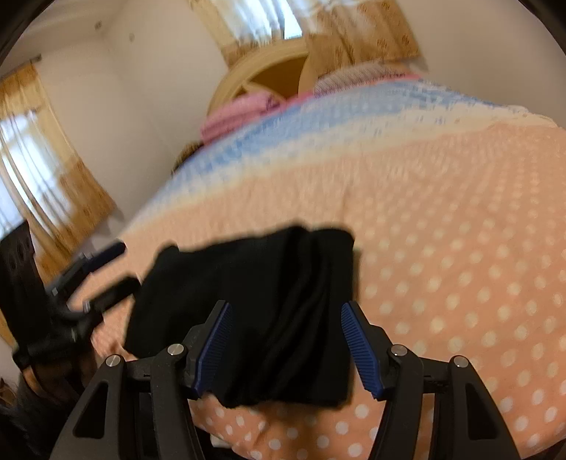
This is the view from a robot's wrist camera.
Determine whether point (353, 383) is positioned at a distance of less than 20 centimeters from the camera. Yes
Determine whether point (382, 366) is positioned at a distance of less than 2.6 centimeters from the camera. No
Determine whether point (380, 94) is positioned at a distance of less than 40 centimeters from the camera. No
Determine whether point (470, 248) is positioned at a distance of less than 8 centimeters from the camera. No
